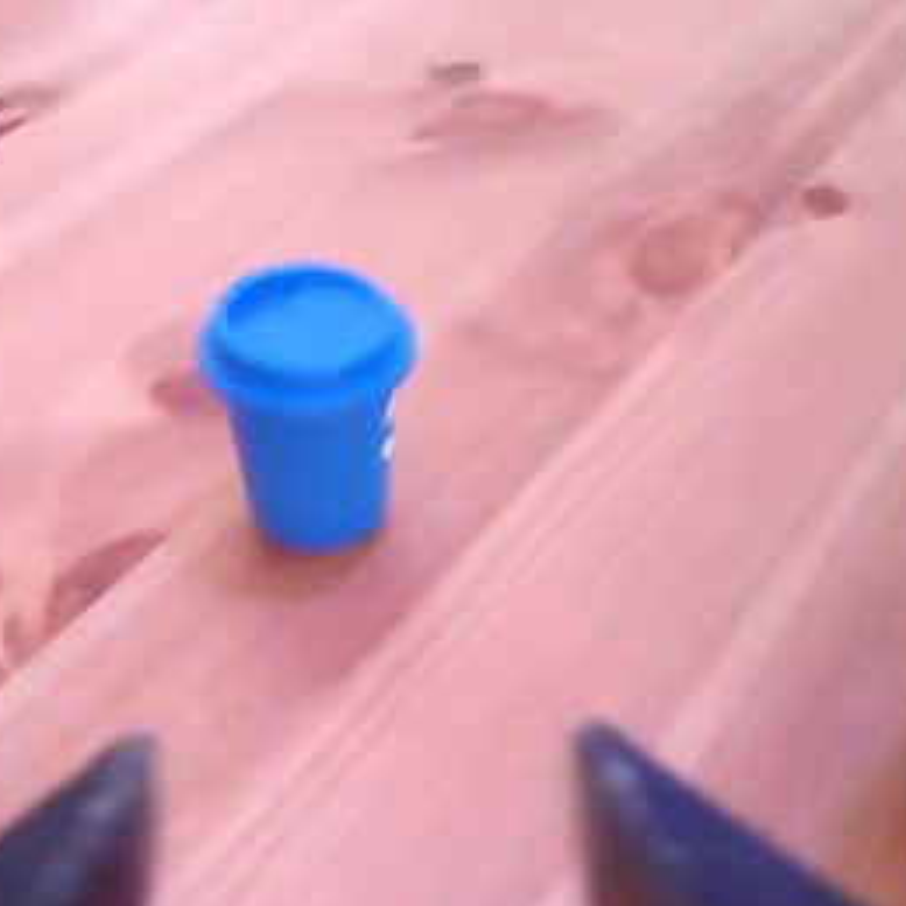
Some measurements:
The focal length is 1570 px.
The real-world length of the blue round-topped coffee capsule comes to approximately 4.8 cm.
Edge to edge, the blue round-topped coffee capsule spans 3.0 cm.
